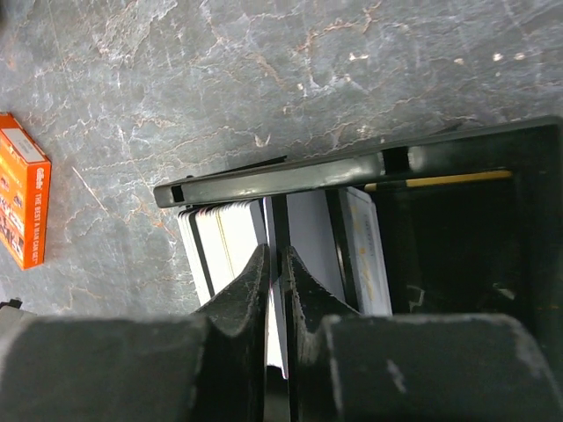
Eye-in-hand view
Looking at this photo, what's the depth of the spot at pixel (104, 267)?
1. 236 millimetres
2. 366 millimetres
Answer: 2. 366 millimetres
Straight-line distance, the spot at pixel (474, 137) to the spot at pixel (344, 210)?
1. 133 millimetres
2. 85 millimetres
Answer: 2. 85 millimetres
What is the depth value of the spot at pixel (209, 302)?
1. 147 millimetres
2. 247 millimetres
3. 87 millimetres
Answer: 3. 87 millimetres
Which is further into the scene, the spot at pixel (179, 301) or the spot at pixel (477, 122)?
1. the spot at pixel (179, 301)
2. the spot at pixel (477, 122)
Answer: 1. the spot at pixel (179, 301)
From the camera, how far is the spot at pixel (344, 210)?
1. 465 millimetres
2. 277 millimetres
3. 98 millimetres
4. 165 millimetres
Answer: 4. 165 millimetres
Give me the depth of the spot at pixel (429, 267).
1. 34 millimetres
2. 73 millimetres
3. 160 millimetres
4. 15 millimetres
Answer: 3. 160 millimetres
the spot at pixel (474, 137) further than 100 millimetres from cam
1. Yes
2. No
Answer: 2. No
